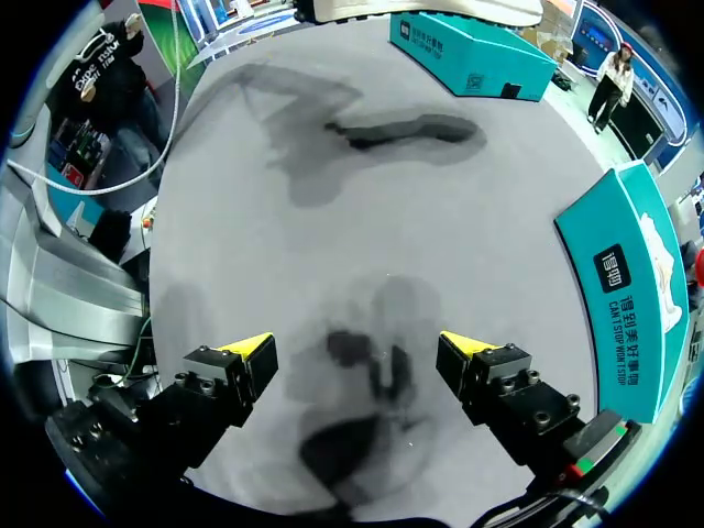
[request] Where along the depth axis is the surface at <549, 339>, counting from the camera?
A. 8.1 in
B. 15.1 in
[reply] A
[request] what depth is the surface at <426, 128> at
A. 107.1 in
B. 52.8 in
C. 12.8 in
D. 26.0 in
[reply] C
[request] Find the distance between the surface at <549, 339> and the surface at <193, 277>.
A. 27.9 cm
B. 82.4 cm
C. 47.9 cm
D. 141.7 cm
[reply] C
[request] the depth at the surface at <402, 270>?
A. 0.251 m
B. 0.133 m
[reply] A
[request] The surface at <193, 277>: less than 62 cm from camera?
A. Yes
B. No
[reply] A
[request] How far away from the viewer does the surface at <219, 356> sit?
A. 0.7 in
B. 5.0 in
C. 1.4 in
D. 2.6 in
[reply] D
